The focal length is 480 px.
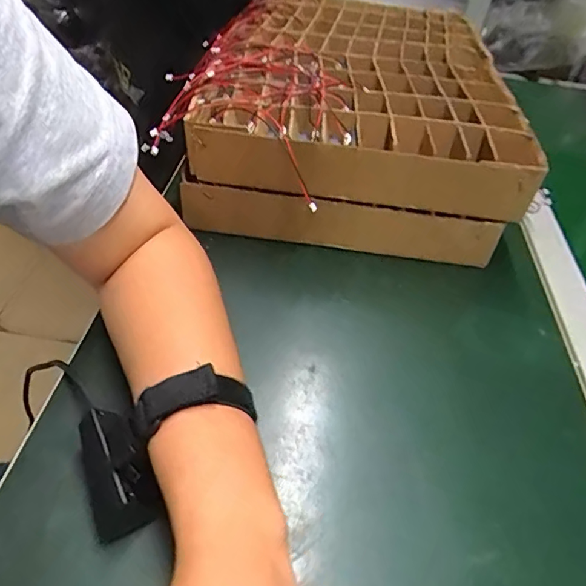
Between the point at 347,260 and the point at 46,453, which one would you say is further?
the point at 347,260

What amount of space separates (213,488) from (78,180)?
185 millimetres

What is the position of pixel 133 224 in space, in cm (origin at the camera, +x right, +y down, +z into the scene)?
(-11.3, -4.8, 33.8)

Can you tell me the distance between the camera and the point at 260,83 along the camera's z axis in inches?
18.23

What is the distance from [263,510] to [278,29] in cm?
55.4

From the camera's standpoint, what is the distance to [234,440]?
0.263 meters

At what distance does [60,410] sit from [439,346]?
1.001ft

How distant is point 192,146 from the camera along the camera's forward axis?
41.4cm

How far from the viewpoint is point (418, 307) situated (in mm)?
446

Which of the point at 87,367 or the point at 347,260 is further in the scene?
the point at 347,260

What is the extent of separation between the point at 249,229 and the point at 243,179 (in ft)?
0.186

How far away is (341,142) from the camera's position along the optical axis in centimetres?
41.6

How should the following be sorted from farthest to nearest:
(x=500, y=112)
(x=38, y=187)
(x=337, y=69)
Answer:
(x=337, y=69) > (x=500, y=112) > (x=38, y=187)

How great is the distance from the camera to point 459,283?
0.469m

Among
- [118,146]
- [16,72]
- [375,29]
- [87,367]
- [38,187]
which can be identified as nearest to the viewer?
[16,72]

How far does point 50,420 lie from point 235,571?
18.6 cm

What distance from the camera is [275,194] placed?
42.5cm

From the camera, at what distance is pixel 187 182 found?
1.424 feet

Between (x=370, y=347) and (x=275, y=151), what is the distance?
0.588 ft

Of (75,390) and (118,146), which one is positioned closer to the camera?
(118,146)

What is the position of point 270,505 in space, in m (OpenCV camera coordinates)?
(-0.011, 0.106, 0.246)

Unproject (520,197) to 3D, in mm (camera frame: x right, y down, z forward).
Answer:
(193, -82, 415)

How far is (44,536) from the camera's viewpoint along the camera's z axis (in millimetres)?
277
